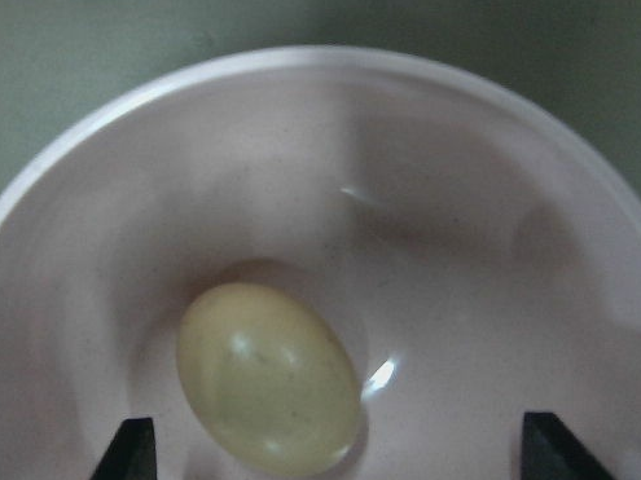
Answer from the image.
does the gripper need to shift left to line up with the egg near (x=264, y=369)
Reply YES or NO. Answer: YES
